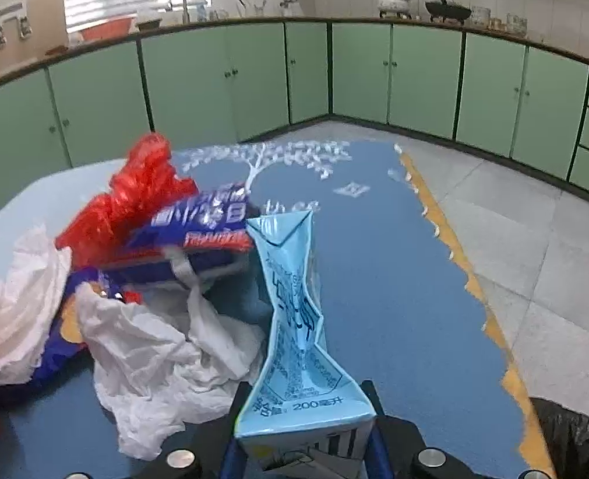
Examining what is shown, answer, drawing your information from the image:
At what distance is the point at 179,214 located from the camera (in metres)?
0.167

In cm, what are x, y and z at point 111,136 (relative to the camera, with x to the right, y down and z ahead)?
(-82.2, -49.7, 143.0)

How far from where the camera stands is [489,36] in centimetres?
152.7

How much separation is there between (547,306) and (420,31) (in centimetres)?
171.9

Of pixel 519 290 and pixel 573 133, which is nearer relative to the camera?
pixel 519 290

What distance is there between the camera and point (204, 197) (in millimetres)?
176

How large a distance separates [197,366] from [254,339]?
31 millimetres

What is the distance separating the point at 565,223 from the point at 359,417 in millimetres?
1713

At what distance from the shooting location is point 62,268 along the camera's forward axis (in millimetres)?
198

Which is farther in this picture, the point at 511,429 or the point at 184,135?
the point at 184,135

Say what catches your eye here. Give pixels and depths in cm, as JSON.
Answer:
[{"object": "red bag", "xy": [136, 193], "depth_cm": 23.0}, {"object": "blue wrapper", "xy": [200, 228], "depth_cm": 15.9}, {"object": "crumpled light-blue carton", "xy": [298, 345], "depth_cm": 10.8}]

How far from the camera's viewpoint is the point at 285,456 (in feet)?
0.288

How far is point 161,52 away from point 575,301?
193.5 centimetres

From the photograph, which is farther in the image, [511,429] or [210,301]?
[210,301]

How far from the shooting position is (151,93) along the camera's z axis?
149.6 cm

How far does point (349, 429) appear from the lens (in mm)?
84

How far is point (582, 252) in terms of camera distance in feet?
3.590

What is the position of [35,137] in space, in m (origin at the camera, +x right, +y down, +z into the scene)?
(-1.057, -0.468, 1.149)
